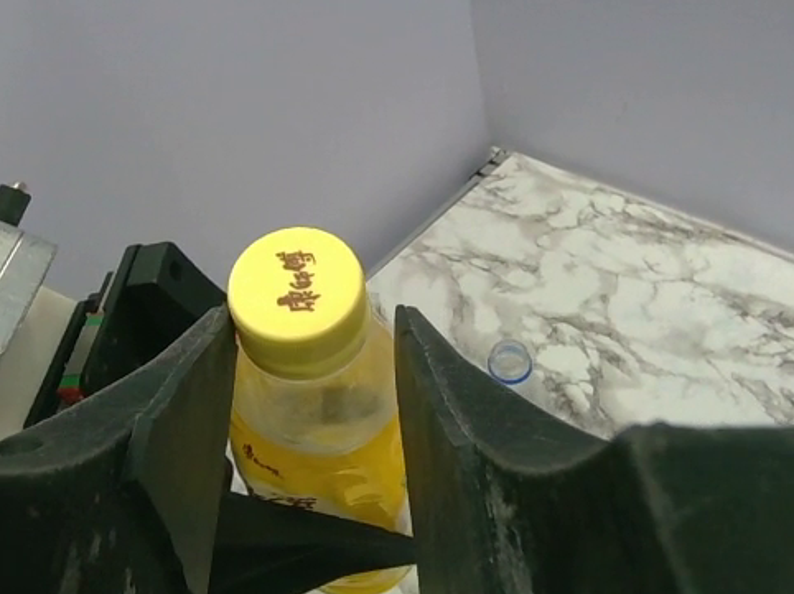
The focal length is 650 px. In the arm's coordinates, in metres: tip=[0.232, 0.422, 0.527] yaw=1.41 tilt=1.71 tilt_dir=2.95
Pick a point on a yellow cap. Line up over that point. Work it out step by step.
Yellow cap: pixel (297, 282)
Spot straight below the gripper: (319, 322)
Gap right in the image ≈ -0.001 m
Gap up in the image ≈ -0.002 m
Image right, in the arm's axes = (cos(yaw), sin(yaw)) = (cos(1.41), sin(1.41)) = (0.160, 0.987)
Image up, in the arm's axes = (-sin(yaw), cos(yaw)) = (-0.987, 0.160)
Move = gap right × image right + gap up × image up = -0.001 × (0.160, 0.987) + (-0.002) × (-0.987, 0.160) = (0.002, -0.001) m
Goal = tip + move = (0.232, 0.422) + (0.002, -0.001) = (0.234, 0.421) m
Distance to move = √(0.002² + (-0.001)²) = 0.002 m
Lined up to begin with (within 0.02 m)? 0.002 < 0.02, so yes
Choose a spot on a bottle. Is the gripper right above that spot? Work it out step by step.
Bottle: pixel (315, 435)
Spot straight below the gripper: (319, 322)
Gap right in the image ≈ -0.011 m
Gap up in the image ≈ -0.008 m
Image right, in the arm's axes = (cos(yaw), sin(yaw)) = (cos(1.41), sin(1.41)) = (0.160, 0.987)
Image up, in the arm's axes = (-sin(yaw), cos(yaw)) = (-0.987, 0.160)
Move = gap right × image right + gap up × image up = -0.011 × (0.160, 0.987) + (-0.008) × (-0.987, 0.160) = (0.006, -0.012) m
Goal = tip + move = (0.232, 0.422) + (0.006, -0.012) = (0.238, 0.410) m
Distance to move = √(0.006² + (-0.012)²) = 0.013 m
Lined up (within 0.02 m)? 0.013 < 0.02, so yes
